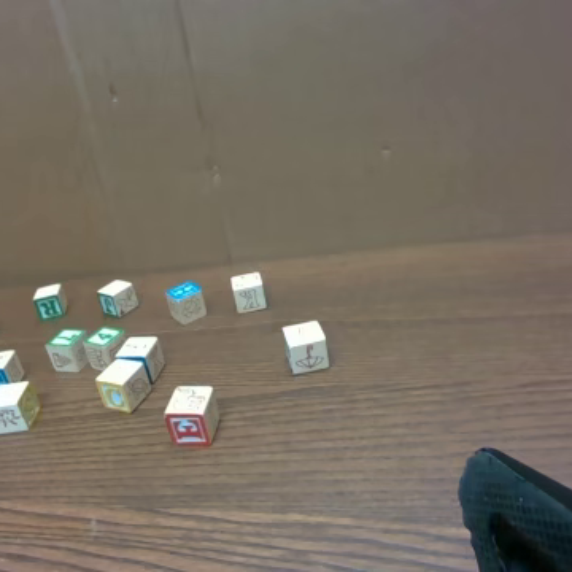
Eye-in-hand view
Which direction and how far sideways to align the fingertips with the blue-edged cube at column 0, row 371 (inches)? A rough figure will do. 8 to the left
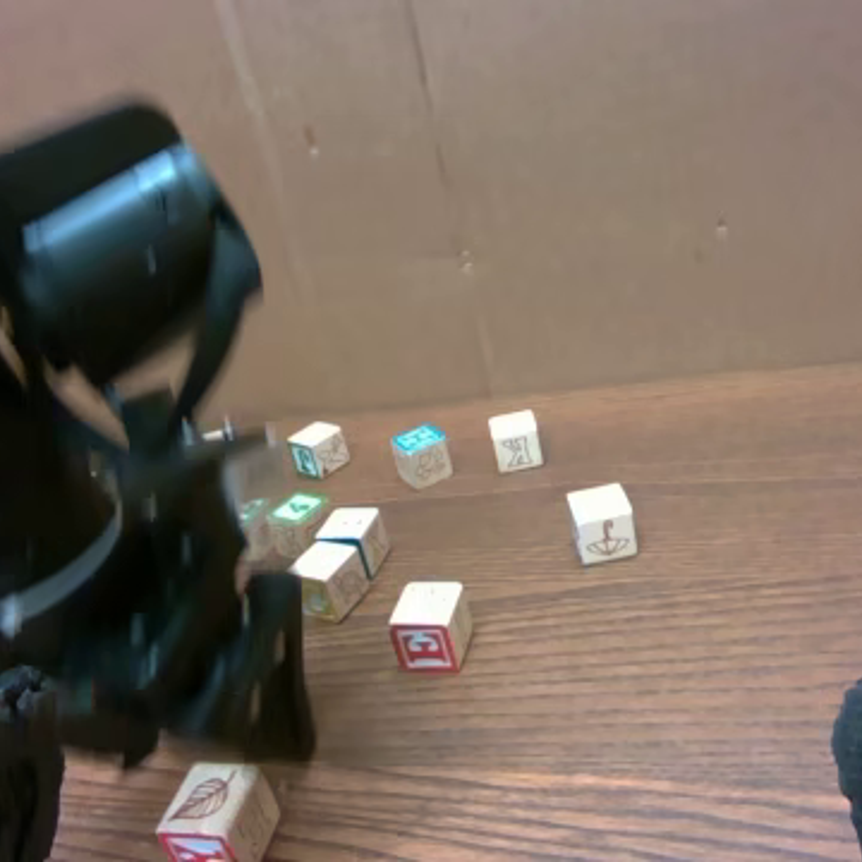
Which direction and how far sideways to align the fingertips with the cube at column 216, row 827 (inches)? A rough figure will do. 4 to the left
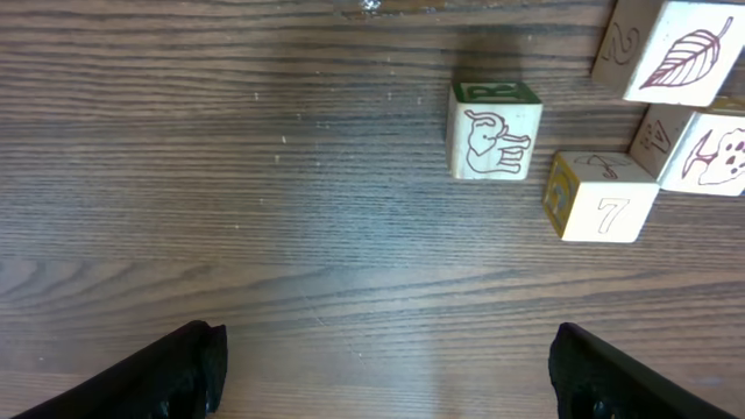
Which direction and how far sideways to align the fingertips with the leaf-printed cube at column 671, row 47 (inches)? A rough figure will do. 4 to the right
